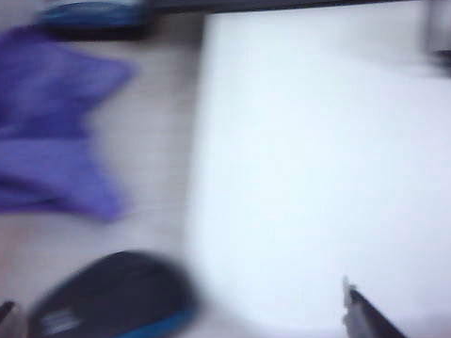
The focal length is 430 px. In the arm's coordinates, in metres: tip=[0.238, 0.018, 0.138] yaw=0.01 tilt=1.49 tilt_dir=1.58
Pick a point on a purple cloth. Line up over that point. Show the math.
Purple cloth: at (6, 149)
Spot straight below the gripper: below the image
Error right in the image ≈ -0.144 m
Error up in the image ≈ 0.180 m
Image right, in the arm's axes = (cos(yaw), sin(yaw)) = (cos(0.01), sin(0.01)) = (1.000, 0.010)
Image up, in the arm's axes = (-sin(yaw), cos(yaw)) = (-0.010, 1.000)
Move = error right * image right + error up * image up = -0.144 * (1.000, 0.010) + 0.180 * (-0.010, 1.000) = (-0.146, 0.179) m
New position = tip + move = (0.238, 0.018) + (-0.146, 0.179) = (0.092, 0.197) m
Distance to move = sqrt((-0.146)^2 + 0.179^2) = 0.231 m
Lined up to begin with (within 0.02 m)? 0.231 >= 0.02, so no
